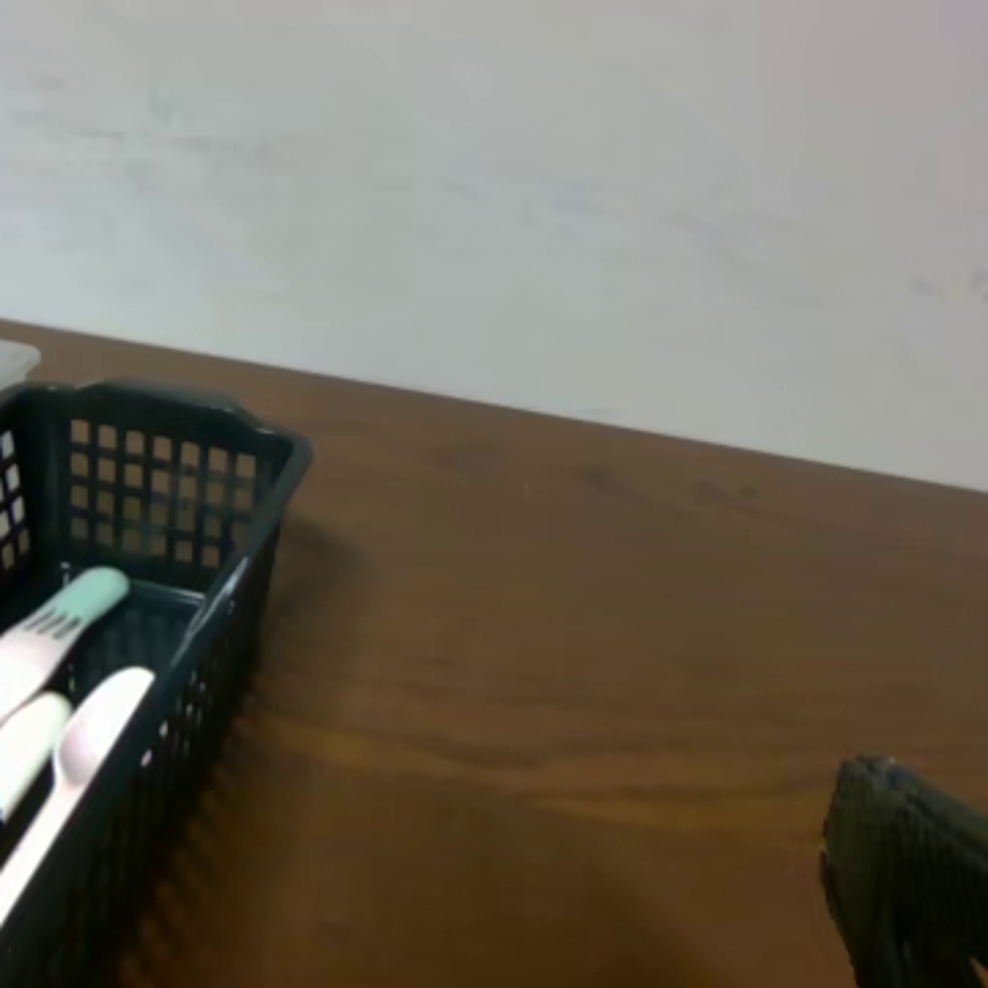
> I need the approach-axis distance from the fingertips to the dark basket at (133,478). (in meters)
0.270
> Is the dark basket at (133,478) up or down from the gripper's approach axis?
down
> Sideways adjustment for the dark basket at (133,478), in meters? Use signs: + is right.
-0.115
